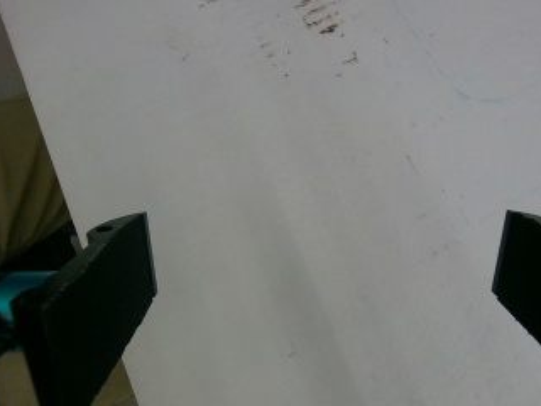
Compared with the point at (235, 339), the point at (32, 180) is farther from the lens by 0.193 m.
The distance from the camera to the point at (438, 290) is 0.237 m.
In camera coordinates, the point at (278, 132) has a depth of 0.272 m.
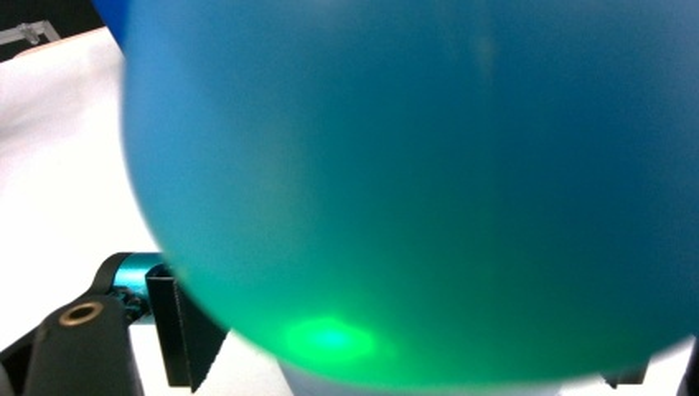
Compared with the point at (43, 240), the point at (43, 188) is farther from the lens by 0.037 m.
The distance from the camera to the point at (261, 360) is 0.166 m.
In camera coordinates, the point at (65, 106) has a depth of 0.355 m.
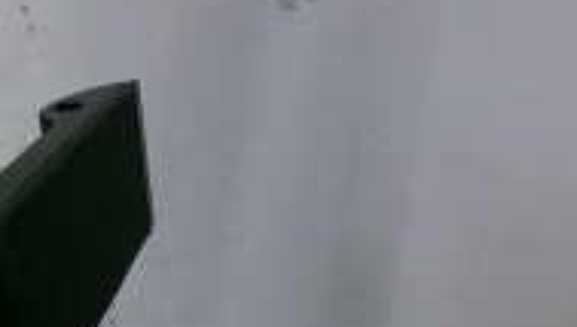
The distance from the camera to the point at (236, 166) is 0.261 m.
In camera coordinates, the point at (459, 322) has a depth of 0.260 m.
